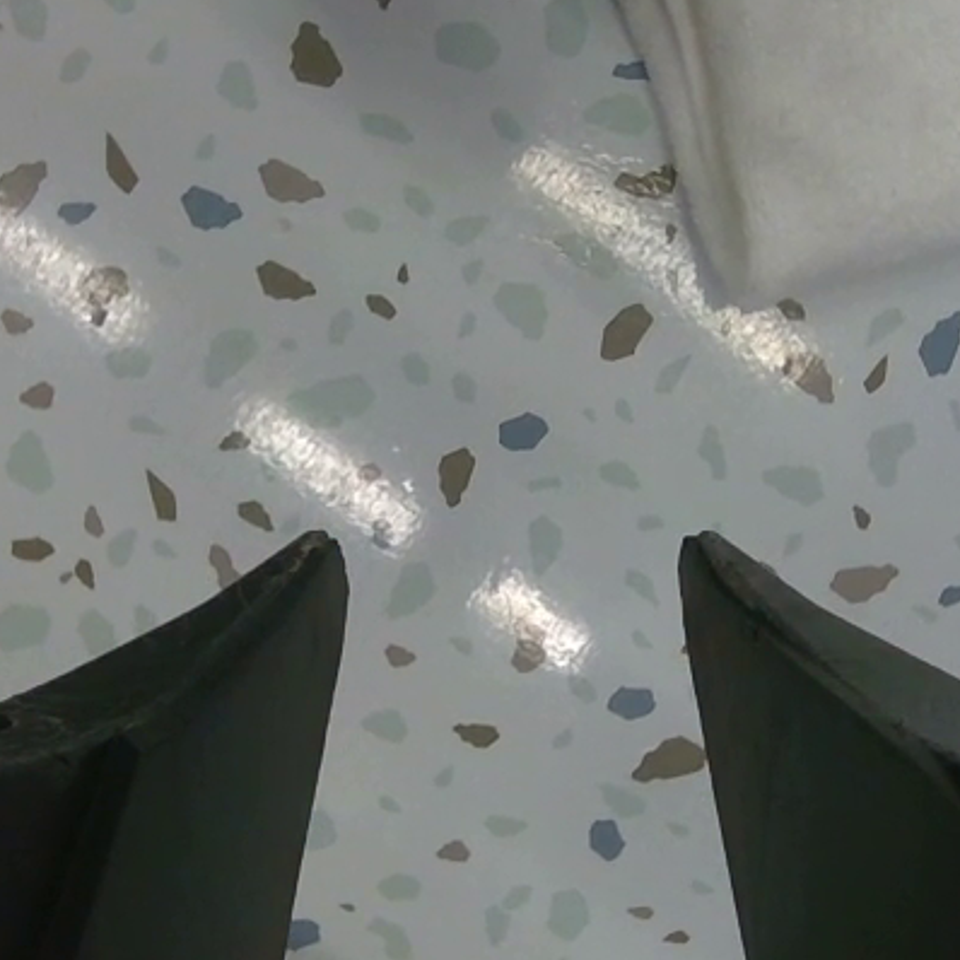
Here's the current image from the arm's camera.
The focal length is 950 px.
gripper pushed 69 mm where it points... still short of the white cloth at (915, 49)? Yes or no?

yes

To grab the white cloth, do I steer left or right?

right

